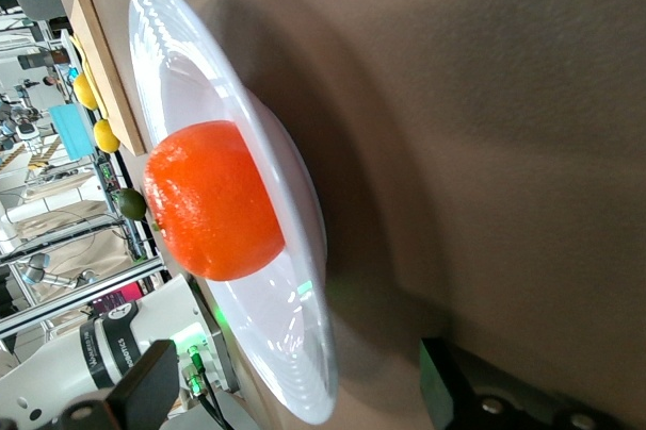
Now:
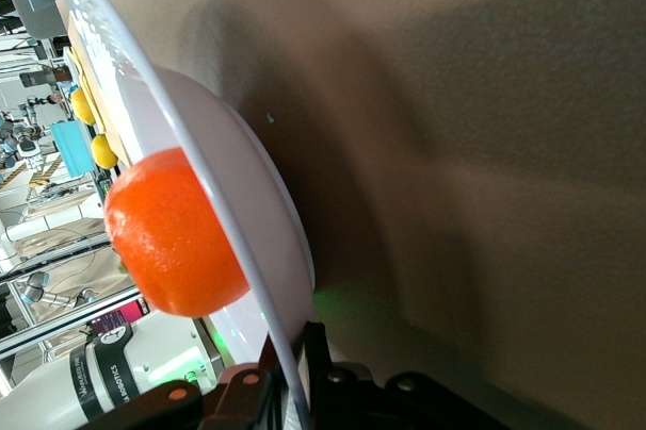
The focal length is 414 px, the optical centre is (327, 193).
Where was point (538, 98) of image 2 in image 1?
[456, 121]
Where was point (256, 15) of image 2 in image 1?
[257, 33]
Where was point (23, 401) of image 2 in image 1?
[37, 370]
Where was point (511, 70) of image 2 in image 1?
[439, 100]
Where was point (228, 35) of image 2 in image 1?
[233, 45]
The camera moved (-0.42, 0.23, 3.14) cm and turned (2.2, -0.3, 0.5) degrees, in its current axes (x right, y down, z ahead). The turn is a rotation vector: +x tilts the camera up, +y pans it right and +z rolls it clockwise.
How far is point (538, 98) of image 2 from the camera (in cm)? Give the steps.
Same point in image 1: (456, 121)
Lens distortion: small
With the camera's turn undone = (456, 121) rotated by (-2.2, 0.3, -0.5) degrees = (457, 136)
Disparity in x = 457 − 538 = -81 px
Pixels from centre = 457 − 327 = 130 px
Depth = (focal length × move right − pixels from centre × move ahead) ÷ disparity = (414 × (-0.42) − 130 × 3.14) ÷ (-81) = (-173.88 − 408.2) ÷ (-81) = -582.08 ÷ (-81) = 7.2 cm
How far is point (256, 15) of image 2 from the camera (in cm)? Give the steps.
Same point in image 1: (257, 33)
Lens distortion: small
With the camera's turn undone = (257, 33) rotated by (-2.2, 0.3, -0.5) degrees = (259, 52)
Disparity in y = 52 − 15 = 37 px
Pixels from centre = 52 − 193 = -141 px
Depth = (focal length × move down − pixels from centre × move ahead) ÷ disparity = (414 × 0.23 − (-141) × 3.14) ÷ 37 = (95.22 − (-442.74)) ÷ 37 = 537.96 ÷ 37 = 14.5 cm
